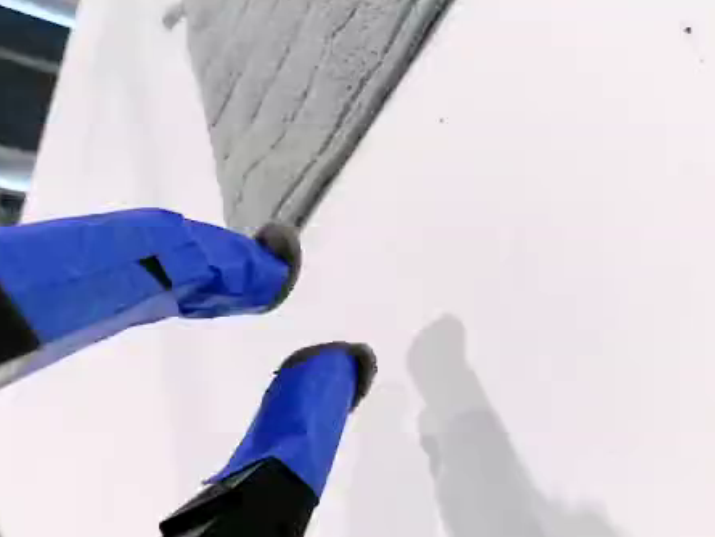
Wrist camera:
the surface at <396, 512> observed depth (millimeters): 154
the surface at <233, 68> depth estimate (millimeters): 259
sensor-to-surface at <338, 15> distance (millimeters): 203
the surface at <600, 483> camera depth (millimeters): 115
